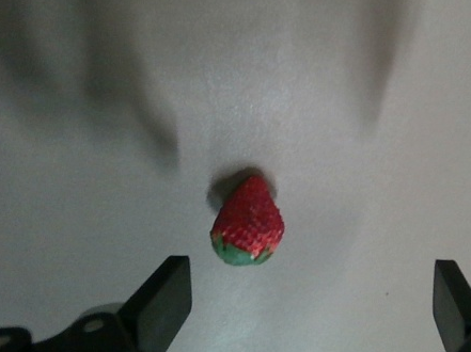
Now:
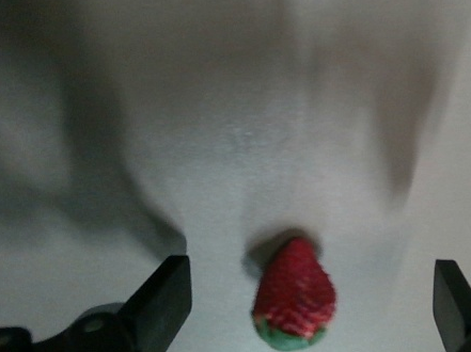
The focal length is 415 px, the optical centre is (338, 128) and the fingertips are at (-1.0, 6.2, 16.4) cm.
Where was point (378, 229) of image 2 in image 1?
[337, 185]
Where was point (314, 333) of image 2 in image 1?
[261, 252]
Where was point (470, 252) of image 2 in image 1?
[421, 219]
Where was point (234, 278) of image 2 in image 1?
[200, 208]
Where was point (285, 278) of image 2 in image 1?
[241, 205]
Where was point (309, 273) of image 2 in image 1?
[260, 203]
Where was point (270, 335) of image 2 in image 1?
[224, 249]
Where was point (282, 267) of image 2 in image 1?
[239, 196]
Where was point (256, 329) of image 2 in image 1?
[213, 246]
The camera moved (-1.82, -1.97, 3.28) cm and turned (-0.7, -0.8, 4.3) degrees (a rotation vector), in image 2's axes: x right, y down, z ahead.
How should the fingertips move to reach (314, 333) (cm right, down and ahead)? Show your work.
Same point in image 1: (261, 252)
Lens distortion: small
Corrected for the turn = (261, 252) rotated by (0.7, 0.8, -4.3) degrees = (276, 251)
Disparity in y = 251 − 333 = -82 px
Pixels from centre = 251 − 128 = 123 px
Depth = (focal length × move down − pixels from centre × move ahead) ÷ disparity = (415 × (-1.97) − 123 × 3.28) ÷ (-82) = (-817.55 − 403.44) ÷ (-82) = -1220.99 ÷ (-82) = 14.9 cm
Right of the camera = (x − centre x) × depth ÷ focal length = (314 − 338) × 14.9 ÷ 415 = -0.9 cm
Down from the camera = (y − centre y) × depth ÷ focal length = (333 − 128) × 14.9 ÷ 415 = 7.4 cm
Offset = (right, down, depth) − fingertips = (-0.9, 7.4, 14.9) − (-1.0, 6.2, 16.4) = (0.1, 1.2, -1.5) cm
Between the fingers? maybe
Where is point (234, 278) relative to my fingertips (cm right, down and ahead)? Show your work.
Same point in image 1: (200, 208)
Lens distortion: small
Corrected for the turn = (200, 208) rotated by (0.7, 0.8, -4.3) degrees = (213, 212)
Disparity in y = 212 − 278 = -66 px
Pixels from centre = 212 − 128 = 84 px
Depth = (focal length × move down − pixels from centre × move ahead) ÷ disparity = (415 × (-1.97) − 84 × 3.28) ÷ (-66) = (-817.55 − 275.52) ÷ (-66) = -1093.07 ÷ (-66) = 16.6 cm
Right of the camera = (x − centre x) × depth ÷ focal length = (234 − 338) × 16.6 ÷ 415 = -4.2 cm
Down from the camera = (y − centre y) × depth ÷ focal length = (278 − 128) × 16.6 ÷ 415 = 6.0 cm
Offset = (right, down, depth) − fingertips = (-4.2, 6.0, 16.6) − (-1.0, 6.2, 16.4) = (-3.2, -0.2, 0.2) cm
Between the fingers? maybe
